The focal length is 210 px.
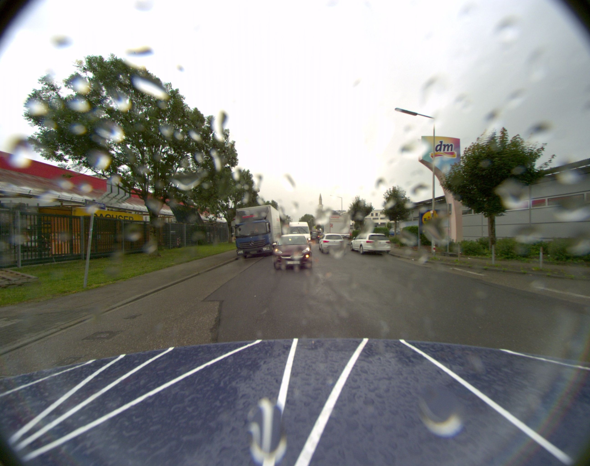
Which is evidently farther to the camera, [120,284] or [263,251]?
[263,251]

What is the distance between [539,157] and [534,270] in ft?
18.7

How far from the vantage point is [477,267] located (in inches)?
332

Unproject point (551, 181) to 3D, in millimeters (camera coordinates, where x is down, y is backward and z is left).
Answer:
(-3451, -13266, -16356)

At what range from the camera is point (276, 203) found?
58487 millimetres

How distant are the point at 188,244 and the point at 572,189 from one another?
29.5 metres

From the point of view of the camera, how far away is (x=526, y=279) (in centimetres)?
668

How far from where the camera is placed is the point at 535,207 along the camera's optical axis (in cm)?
1417

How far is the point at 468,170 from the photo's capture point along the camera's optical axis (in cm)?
1115

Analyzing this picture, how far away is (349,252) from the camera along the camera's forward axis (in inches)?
635

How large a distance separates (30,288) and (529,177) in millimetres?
20154

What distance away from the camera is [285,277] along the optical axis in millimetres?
7905

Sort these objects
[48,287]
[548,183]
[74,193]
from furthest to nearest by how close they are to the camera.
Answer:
[74,193], [548,183], [48,287]

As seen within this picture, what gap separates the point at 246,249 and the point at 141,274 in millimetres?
5783

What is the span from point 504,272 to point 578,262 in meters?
3.33

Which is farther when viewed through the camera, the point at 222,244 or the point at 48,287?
the point at 222,244

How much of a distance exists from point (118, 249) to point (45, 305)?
1074cm

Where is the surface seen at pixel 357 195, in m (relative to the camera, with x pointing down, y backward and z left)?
(-6.64, -34.81, -10.40)

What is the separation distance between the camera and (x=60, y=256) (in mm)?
10310

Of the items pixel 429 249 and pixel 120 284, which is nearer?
pixel 120 284

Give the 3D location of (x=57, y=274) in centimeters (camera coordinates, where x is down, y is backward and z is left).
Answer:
(155, -816, 940)

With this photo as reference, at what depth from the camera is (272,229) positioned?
15.1 metres

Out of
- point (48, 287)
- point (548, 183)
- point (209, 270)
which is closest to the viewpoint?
point (48, 287)
